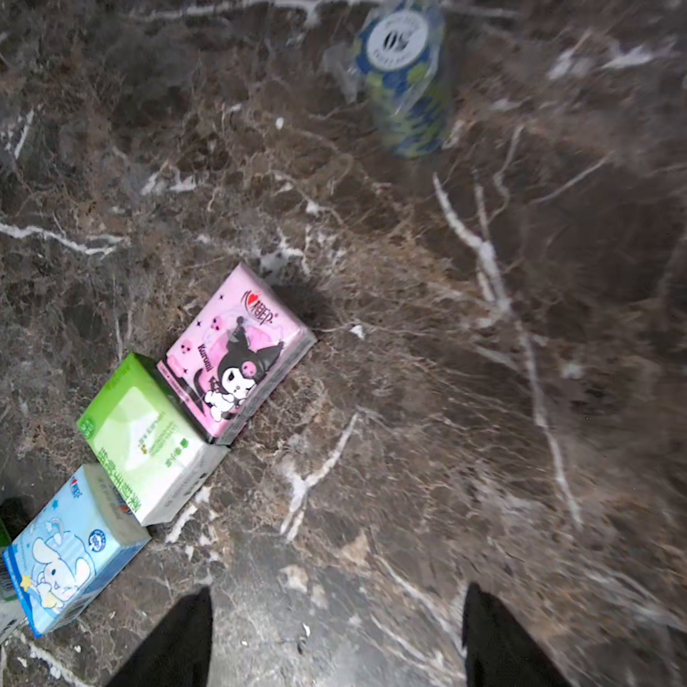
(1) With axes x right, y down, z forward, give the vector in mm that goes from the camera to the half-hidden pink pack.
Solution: (-43, -12, 210)
